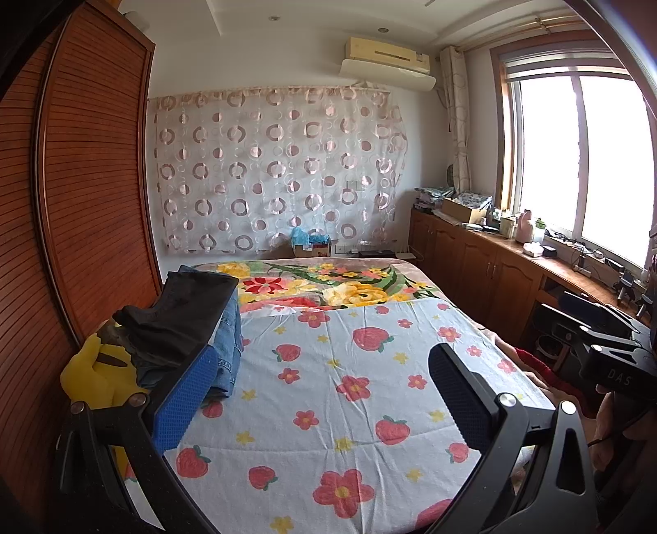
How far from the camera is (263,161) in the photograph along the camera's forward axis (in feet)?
6.305

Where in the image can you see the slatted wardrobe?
[82, 185]

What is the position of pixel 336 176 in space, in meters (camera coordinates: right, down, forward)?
(0.127, -0.863, 2.075)

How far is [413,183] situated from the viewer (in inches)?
86.80

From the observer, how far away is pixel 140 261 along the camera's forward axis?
40.67 inches

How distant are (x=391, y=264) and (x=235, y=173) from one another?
4.715ft

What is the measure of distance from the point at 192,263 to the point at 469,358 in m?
2.289

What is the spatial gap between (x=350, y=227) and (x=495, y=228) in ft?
4.123

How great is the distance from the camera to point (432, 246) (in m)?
2.051

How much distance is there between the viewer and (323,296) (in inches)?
47.79

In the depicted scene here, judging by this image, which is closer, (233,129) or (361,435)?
(361,435)

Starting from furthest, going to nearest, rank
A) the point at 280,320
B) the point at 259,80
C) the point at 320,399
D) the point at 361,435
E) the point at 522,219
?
the point at 259,80 > the point at 522,219 > the point at 280,320 > the point at 320,399 > the point at 361,435

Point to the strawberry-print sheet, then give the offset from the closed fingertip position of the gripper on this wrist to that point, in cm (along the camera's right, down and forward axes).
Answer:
(349, 370), offset (4.8, 12.5, 28.7)

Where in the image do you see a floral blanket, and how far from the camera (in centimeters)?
(329,284), 133.1 centimeters

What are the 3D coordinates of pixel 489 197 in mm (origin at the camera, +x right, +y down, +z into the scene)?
(1365, -651, 1682)

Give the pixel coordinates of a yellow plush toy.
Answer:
(95, 374)

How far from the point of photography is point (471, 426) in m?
0.063

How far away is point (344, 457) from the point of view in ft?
0.874

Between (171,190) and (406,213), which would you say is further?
(406,213)

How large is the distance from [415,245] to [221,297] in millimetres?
2212

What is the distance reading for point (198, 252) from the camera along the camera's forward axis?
2119 mm
